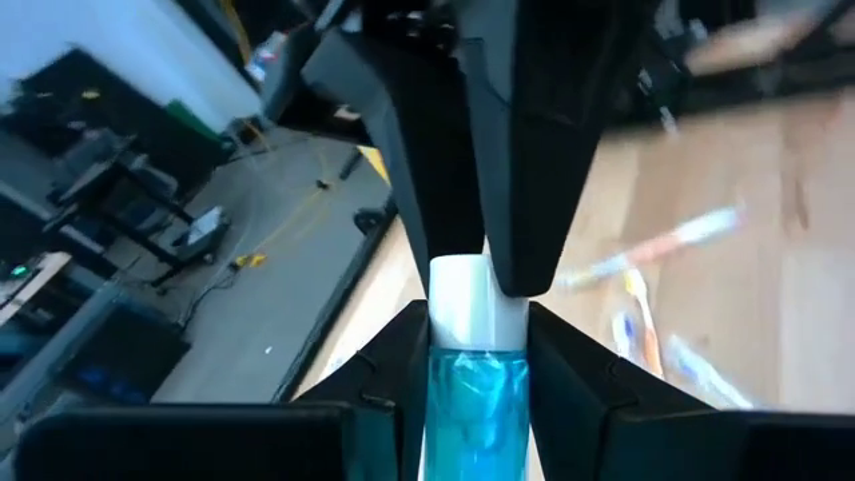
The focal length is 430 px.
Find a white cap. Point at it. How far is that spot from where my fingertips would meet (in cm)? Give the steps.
Where the fingertips would meet: pixel (471, 320), depth ≈ 11.0 cm
White cap: pixel (478, 318), depth ≈ 9.3 cm
Ahead = object depth - fingertip depth = 9.3 - 11.0 = -1.7 cm
Right of the fingertips ≈ 0.0 cm
Down from the fingertips ≈ -0.3 cm
Straight-line distance = sqrt(ahead^2 + right^2 + down^2) = sqrt((-1.7)^2 + 0.0^2 + (-0.3)^2) = 1.7 cm
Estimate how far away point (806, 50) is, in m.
0.45
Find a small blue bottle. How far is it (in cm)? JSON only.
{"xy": [476, 420], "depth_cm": 9.0}
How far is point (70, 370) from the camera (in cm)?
226.4
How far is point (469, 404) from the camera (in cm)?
9.0
